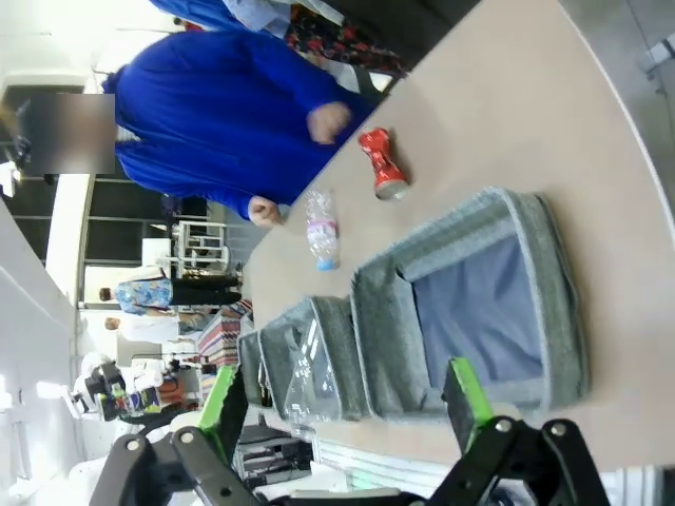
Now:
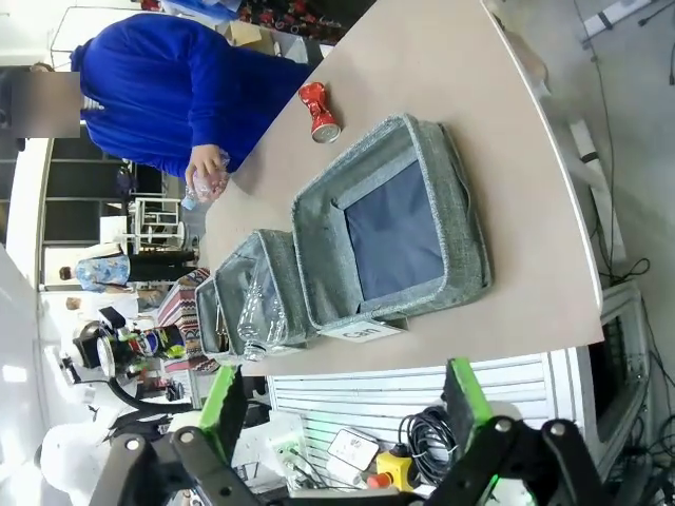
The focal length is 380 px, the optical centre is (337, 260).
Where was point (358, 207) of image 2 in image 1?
[429, 281]
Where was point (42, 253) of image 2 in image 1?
[83, 271]
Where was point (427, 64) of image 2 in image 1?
[518, 117]
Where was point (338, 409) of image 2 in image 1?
[386, 476]
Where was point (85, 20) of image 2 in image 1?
[129, 41]
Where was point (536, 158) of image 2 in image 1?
[653, 251]
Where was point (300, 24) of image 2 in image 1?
[350, 52]
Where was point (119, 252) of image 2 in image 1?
[161, 276]
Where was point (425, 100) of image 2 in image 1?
[516, 162]
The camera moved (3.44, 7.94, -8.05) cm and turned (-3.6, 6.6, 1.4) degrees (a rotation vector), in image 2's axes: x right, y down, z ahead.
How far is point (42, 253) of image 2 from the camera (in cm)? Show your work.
Match in image 1: (83, 271)
Lens distortion: too large to triangulate
Estimated depth ≈ 462.5 cm
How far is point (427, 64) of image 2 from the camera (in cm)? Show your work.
Match in image 1: (518, 117)
Lens distortion: too large to triangulate
Estimated depth ≈ 48.1 cm
